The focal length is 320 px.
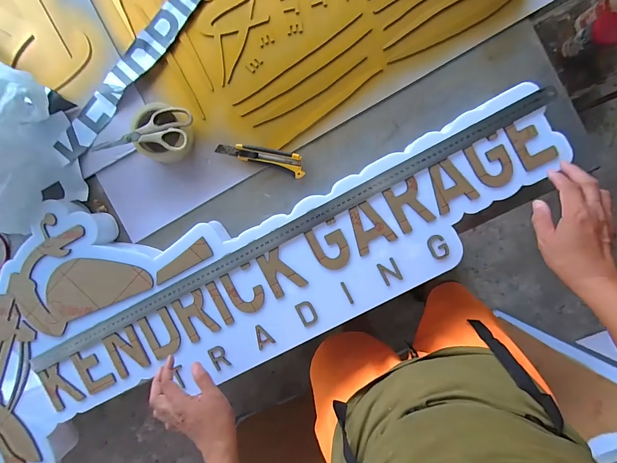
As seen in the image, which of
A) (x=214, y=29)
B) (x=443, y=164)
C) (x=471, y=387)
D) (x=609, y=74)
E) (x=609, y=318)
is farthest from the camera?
(x=609, y=74)

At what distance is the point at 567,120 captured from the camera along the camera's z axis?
0.60 meters

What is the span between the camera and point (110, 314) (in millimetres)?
580

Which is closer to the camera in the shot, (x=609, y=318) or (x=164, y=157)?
(x=609, y=318)

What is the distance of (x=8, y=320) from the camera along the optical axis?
568mm

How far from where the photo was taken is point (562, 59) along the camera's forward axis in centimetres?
114.8

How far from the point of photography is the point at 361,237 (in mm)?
551

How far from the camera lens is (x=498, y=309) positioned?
1348 mm

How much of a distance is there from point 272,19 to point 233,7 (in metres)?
0.08

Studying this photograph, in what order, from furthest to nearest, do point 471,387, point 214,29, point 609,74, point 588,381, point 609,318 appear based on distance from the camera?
point 609,74
point 588,381
point 214,29
point 471,387
point 609,318

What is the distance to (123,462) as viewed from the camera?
1433 millimetres

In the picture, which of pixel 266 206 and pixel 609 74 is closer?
pixel 266 206

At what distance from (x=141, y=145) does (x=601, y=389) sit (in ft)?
3.60

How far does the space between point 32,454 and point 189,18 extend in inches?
34.76

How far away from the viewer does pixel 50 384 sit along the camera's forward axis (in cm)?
58.2

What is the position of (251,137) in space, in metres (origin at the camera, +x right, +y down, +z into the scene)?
(-0.110, -0.182, 0.610)

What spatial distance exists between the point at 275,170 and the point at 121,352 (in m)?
0.44

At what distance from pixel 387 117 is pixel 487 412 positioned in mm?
481

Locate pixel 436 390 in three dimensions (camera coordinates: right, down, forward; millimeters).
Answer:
(183, 228, 469)

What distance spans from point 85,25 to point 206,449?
2.638ft

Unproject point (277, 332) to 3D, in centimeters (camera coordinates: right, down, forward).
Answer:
(-5.6, 17.8, 56.8)

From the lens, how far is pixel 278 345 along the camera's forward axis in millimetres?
567

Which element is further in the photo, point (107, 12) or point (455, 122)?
point (107, 12)
